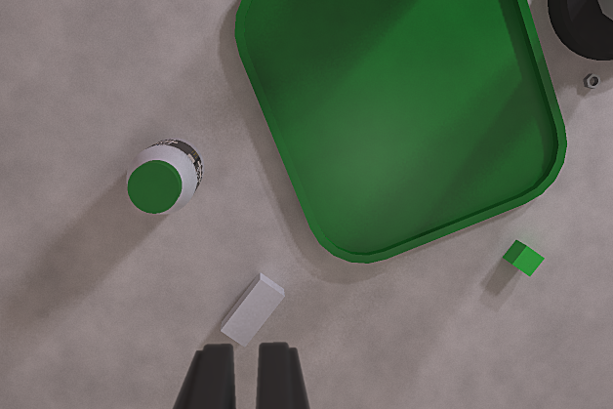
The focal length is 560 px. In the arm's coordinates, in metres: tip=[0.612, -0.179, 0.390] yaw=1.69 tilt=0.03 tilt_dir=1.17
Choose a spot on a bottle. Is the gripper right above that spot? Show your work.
Bottle: at (165, 176)
Going straight down, the gripper lands at: (253, 173)
Gap right in the picture ≈ -0.050 m
Gap up in the picture ≈ 0.014 m
Picture right, in the arm's axes = (cos(yaw), sin(yaw)) = (cos(1.69), sin(1.69)) = (-0.119, 0.993)
Picture up, in the arm's axes = (-sin(yaw), cos(yaw)) = (-0.993, -0.119)
Move = gap right * picture right + gap up * picture up = -0.050 * (-0.119, 0.993) + 0.014 * (-0.993, -0.119) = (-0.008, -0.051) m
Goal = tip + move = (0.612, -0.179) + (-0.008, -0.051) = (0.604, -0.230) m
Distance to move = sqrt((-0.008)^2 + (-0.051)^2) = 0.052 m
Lined up (within 0.02 m)? 0.052 >= 0.02, so no
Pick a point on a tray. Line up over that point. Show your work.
Tray: at (402, 87)
Going straight down, the gripper lands at: (253, 173)
Gap right in the picture ≈ 0.110 m
Gap up in the picture ≈ 0.060 m
Picture right, in the arm's axes = (cos(yaw), sin(yaw)) = (cos(1.69), sin(1.69)) = (-0.119, 0.993)
Picture up, in the arm's axes = (-sin(yaw), cos(yaw)) = (-0.993, -0.119)
Move = gap right * picture right + gap up * picture up = 0.110 * (-0.119, 0.993) + 0.060 * (-0.993, -0.119) = (-0.073, 0.102) m
Goal = tip + move = (0.612, -0.179) + (-0.073, 0.102) = (0.539, -0.077) m
Distance to move = sqrt((-0.073)^2 + 0.102^2) = 0.125 m
Already lined up (within 0.02 m)? 0.125 >= 0.02, so no
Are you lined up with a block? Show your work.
Block: at (252, 309)
Going straight down, the gripper lands at: (253, 173)
Gap right in the picture ≈ -0.004 m
Gap up in the picture ≈ -0.100 m
Picture right, in the arm's axes = (cos(yaw), sin(yaw)) = (cos(1.69), sin(1.69)) = (-0.119, 0.993)
Picture up, in the arm's axes = (-sin(yaw), cos(yaw)) = (-0.993, -0.119)
Move = gap right * picture right + gap up * picture up = -0.004 * (-0.119, 0.993) + (-0.100) * (-0.993, -0.119) = (0.100, 0.008) m
Goal = tip + move = (0.612, -0.179) + (0.100, 0.008) = (0.712, -0.171) m
Distance to move = sqrt(0.100^2 + 0.008^2) = 0.100 m
Lined up (within 0.02 m)? 0.100 >= 0.02, so no
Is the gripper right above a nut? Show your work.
Nut: at (594, 84)
Going straight down, the gripper lands at: (253, 173)
Gap right in the picture ≈ 0.252 m
Gap up in the picture ≈ 0.058 m
Picture right, in the arm's axes = (cos(yaw), sin(yaw)) = (cos(1.69), sin(1.69)) = (-0.119, 0.993)
Picture up, in the arm's axes = (-sin(yaw), cos(yaw)) = (-0.993, -0.119)
Move = gap right * picture right + gap up * picture up = 0.252 * (-0.119, 0.993) + 0.058 * (-0.993, -0.119) = (-0.088, 0.243) m
Goal = tip + move = (0.612, -0.179) + (-0.088, 0.243) = (0.524, 0.064) m
Distance to move = sqrt((-0.088)^2 + 0.243^2) = 0.258 m
Lined up (within 0.02 m)? 0.258 >= 0.02, so no
